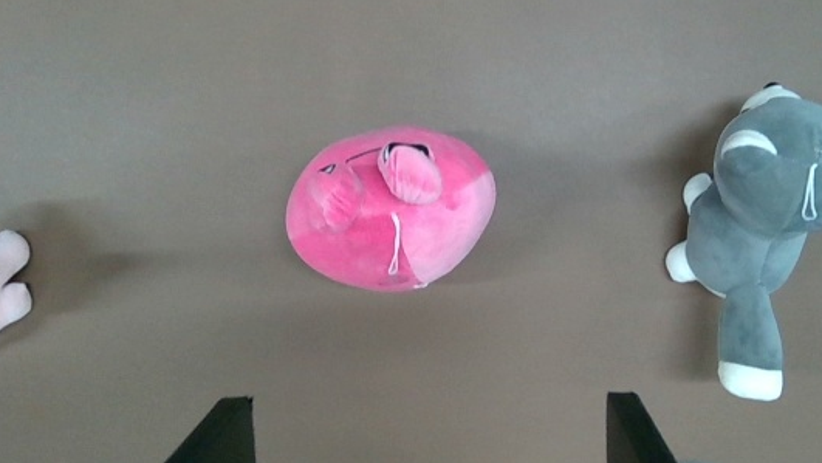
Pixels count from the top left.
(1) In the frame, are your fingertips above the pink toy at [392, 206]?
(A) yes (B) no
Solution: (B)
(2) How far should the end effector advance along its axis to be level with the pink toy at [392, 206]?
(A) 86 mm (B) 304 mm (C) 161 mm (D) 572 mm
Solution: (B)
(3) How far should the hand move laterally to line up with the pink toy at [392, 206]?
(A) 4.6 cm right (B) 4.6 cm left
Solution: (B)
